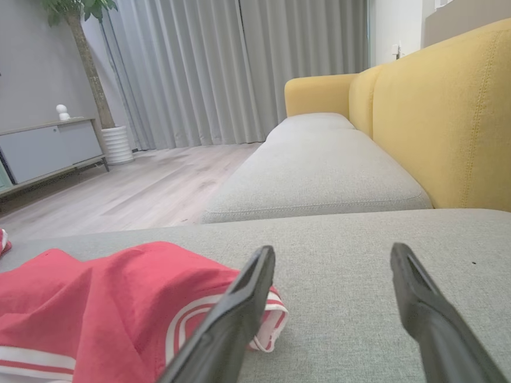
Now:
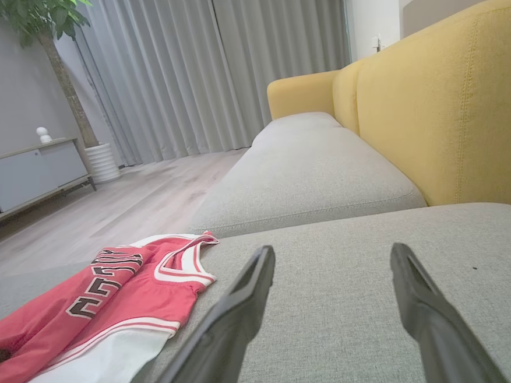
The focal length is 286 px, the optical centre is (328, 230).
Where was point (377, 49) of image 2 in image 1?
[396, 56]
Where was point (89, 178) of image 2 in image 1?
[103, 159]
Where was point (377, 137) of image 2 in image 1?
[390, 142]
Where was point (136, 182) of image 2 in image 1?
[149, 166]
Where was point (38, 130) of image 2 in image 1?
[57, 108]
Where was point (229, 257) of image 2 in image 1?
[247, 237]
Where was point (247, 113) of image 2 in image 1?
[263, 108]
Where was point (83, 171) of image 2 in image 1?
[97, 151]
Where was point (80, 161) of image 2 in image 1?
[95, 141]
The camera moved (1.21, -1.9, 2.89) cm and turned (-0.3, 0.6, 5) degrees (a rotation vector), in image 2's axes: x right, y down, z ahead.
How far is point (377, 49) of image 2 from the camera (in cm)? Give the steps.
Match in image 1: (396, 56)
Lens distortion: small
Corrected for the turn = (396, 56) rotated by (0.3, -0.6, -5) degrees = (378, 49)
Shift in x = 378 - 377 = 1 px, too small to triangulate
Depth ≈ 216.7 cm
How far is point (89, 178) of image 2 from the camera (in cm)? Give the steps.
Match in image 1: (103, 159)
Lens distortion: too large to triangulate
Depth ≈ 266.1 cm
